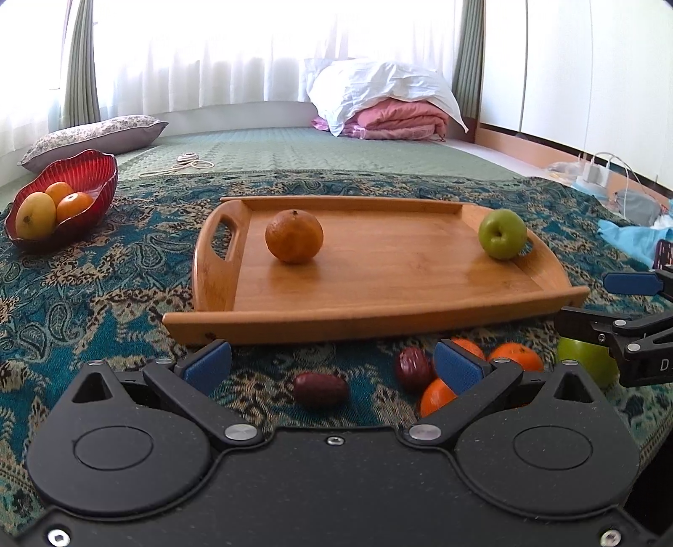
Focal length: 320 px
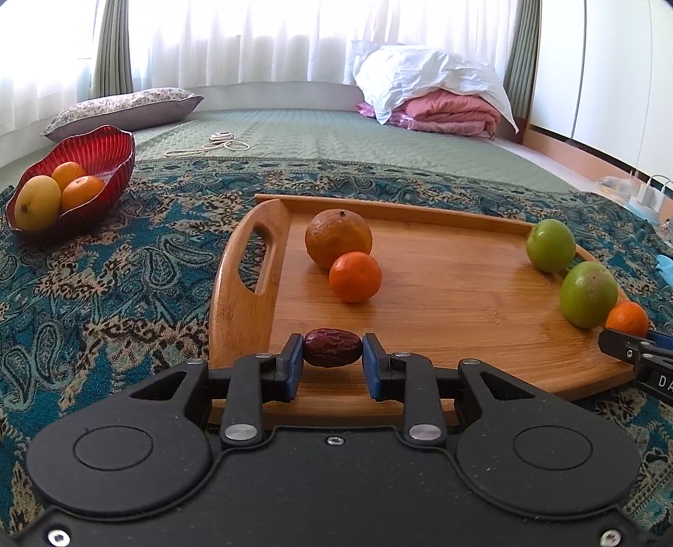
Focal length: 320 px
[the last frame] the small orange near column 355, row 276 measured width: 3.6 centimeters
